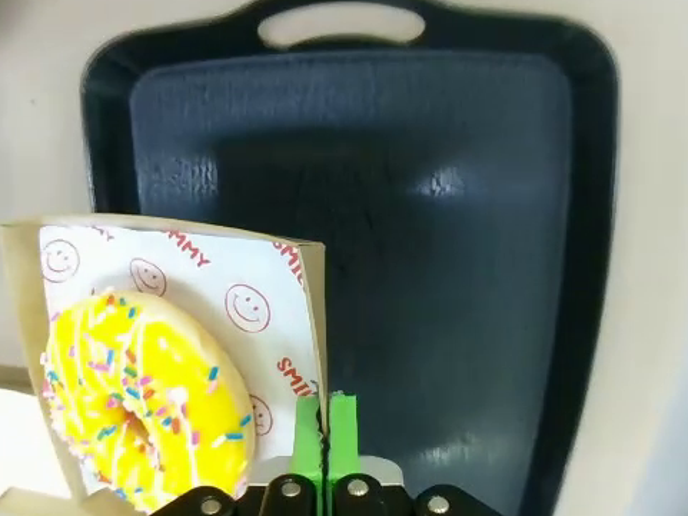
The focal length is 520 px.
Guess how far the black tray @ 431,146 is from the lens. 265 mm
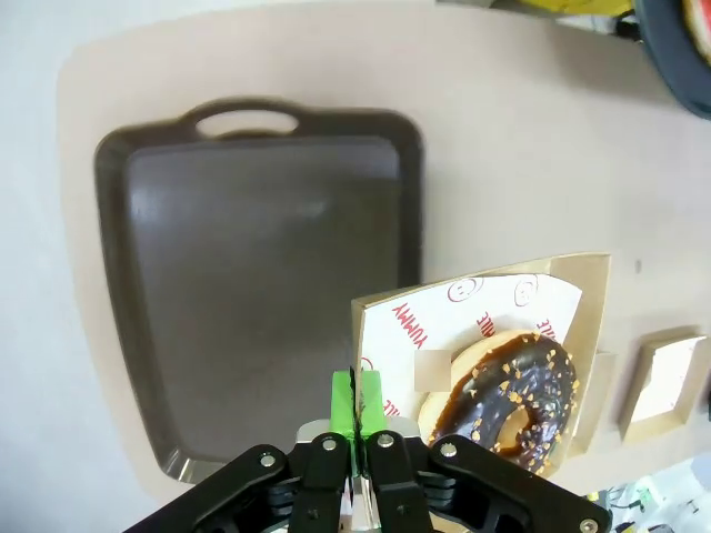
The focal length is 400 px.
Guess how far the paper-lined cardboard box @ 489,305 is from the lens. 155 mm
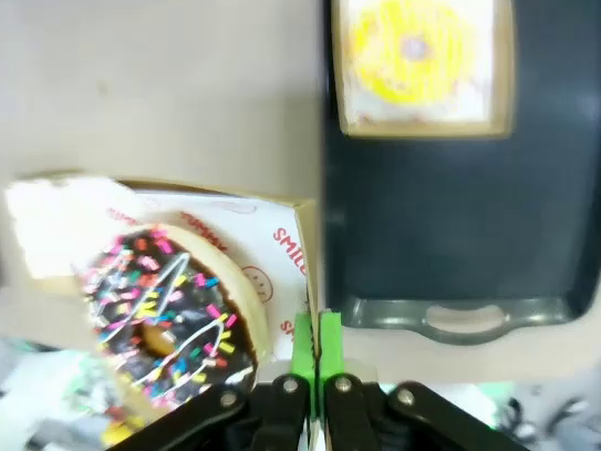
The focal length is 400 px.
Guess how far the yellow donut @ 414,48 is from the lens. 270 mm
